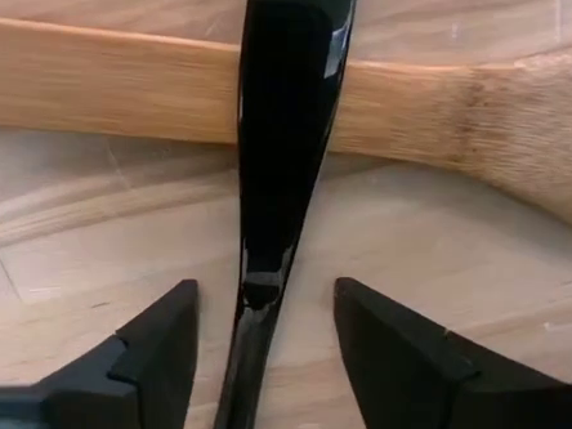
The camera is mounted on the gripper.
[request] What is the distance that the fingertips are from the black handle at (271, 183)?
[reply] 1.2 inches
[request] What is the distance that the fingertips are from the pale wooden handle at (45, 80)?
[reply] 3.0 inches
